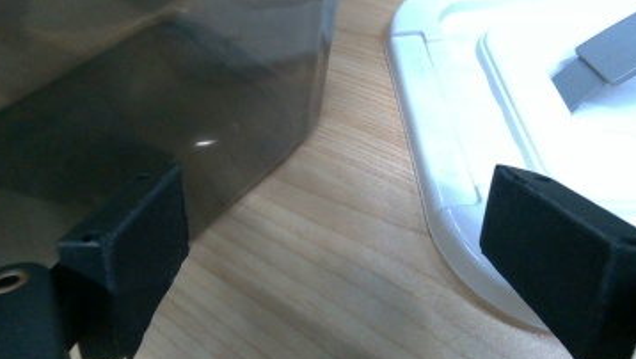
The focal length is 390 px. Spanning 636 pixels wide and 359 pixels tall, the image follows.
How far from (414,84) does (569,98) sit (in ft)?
0.192

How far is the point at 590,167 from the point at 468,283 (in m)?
0.063

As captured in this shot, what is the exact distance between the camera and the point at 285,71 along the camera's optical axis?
0.124 meters

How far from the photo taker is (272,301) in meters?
0.126

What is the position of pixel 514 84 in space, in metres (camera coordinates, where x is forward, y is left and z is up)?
(0.163, -0.081, 0.039)

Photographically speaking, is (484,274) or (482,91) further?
(482,91)

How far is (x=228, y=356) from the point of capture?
0.385ft

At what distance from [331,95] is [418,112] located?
4.0cm

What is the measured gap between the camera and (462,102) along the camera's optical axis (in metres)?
0.160

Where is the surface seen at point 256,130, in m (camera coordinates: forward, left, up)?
(0.130, 0.021, 0.017)

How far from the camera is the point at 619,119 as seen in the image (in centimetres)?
15.4

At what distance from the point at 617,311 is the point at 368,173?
9.3 centimetres

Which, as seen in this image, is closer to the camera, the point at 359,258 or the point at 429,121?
the point at 359,258

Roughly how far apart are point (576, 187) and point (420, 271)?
6.2cm

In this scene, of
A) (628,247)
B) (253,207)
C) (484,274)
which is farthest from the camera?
(253,207)

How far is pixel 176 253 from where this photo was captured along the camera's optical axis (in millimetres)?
87

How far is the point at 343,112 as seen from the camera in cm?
16.9

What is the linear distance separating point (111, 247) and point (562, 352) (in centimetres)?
12.4

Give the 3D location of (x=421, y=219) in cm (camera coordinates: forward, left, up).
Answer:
(14.1, -3.7, -1.4)

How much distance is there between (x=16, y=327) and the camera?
0.047 meters

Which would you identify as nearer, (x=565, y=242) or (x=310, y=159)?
(x=565, y=242)

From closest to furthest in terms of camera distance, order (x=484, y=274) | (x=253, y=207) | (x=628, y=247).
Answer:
(x=628, y=247) < (x=484, y=274) < (x=253, y=207)

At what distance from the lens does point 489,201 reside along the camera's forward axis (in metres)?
0.096
